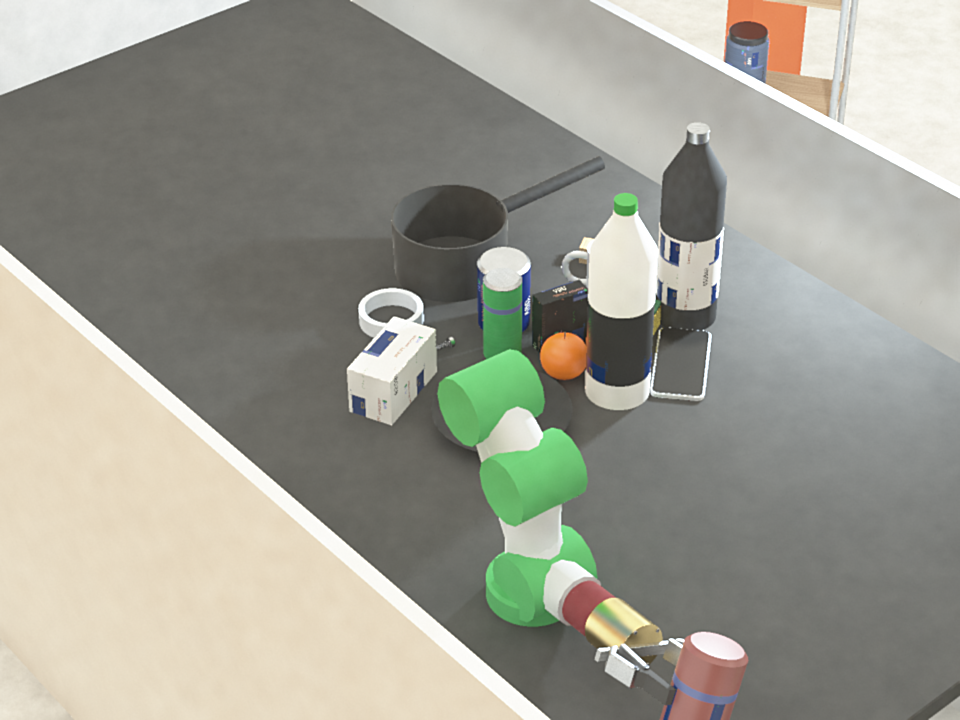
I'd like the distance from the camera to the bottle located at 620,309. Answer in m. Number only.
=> 2.66
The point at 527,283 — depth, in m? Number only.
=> 2.86
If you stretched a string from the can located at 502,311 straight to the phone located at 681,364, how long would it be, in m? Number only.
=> 0.26
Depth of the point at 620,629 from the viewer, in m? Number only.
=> 2.30
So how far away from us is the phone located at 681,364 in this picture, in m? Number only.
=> 2.83
